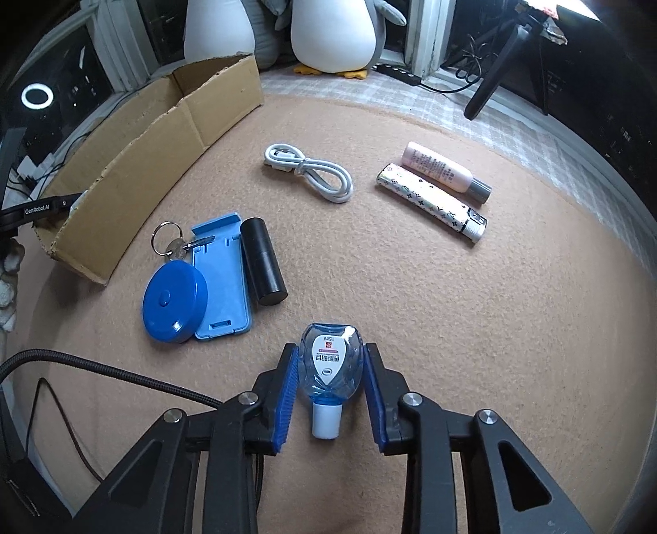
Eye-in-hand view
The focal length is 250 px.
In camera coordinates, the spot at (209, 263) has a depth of 5.7 inches.
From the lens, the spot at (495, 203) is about 6.4 inches away.
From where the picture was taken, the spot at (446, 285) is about 5.5 inches away.
